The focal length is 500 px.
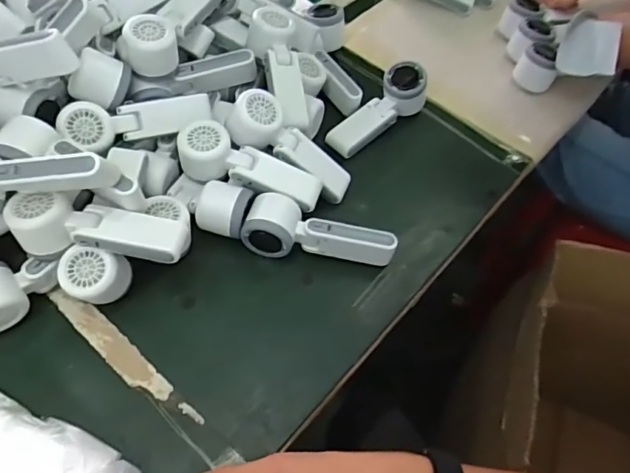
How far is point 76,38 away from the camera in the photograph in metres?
0.530

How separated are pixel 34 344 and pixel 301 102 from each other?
393 millimetres

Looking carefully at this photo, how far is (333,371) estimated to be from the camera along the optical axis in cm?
49.8

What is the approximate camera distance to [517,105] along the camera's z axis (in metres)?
0.742

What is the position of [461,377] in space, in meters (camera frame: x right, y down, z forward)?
(0.289, 0.277, 0.980)

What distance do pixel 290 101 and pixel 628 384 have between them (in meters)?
0.936

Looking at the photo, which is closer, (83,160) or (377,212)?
(83,160)

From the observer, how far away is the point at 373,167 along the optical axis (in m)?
0.651

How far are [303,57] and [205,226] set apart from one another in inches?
10.79

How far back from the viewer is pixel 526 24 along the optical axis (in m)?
0.740

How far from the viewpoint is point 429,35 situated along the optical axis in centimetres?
85.3

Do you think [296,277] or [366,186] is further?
[366,186]

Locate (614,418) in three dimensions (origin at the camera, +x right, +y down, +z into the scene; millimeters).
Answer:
(692, 420, 1149)

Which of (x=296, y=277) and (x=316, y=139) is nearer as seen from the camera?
(x=296, y=277)

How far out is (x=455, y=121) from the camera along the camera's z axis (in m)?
0.721

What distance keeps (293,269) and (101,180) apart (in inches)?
8.63

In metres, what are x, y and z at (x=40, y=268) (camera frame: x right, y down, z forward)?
(-0.273, 0.032, 0.495)

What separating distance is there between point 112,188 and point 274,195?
167 millimetres

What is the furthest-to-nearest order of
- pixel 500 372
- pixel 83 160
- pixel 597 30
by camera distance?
1. pixel 500 372
2. pixel 597 30
3. pixel 83 160

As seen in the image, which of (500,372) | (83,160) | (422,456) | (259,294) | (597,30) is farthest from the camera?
(500,372)

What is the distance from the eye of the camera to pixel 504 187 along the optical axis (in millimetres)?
644

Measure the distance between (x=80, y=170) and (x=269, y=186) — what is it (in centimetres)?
19.7

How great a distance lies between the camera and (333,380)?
1.618 ft
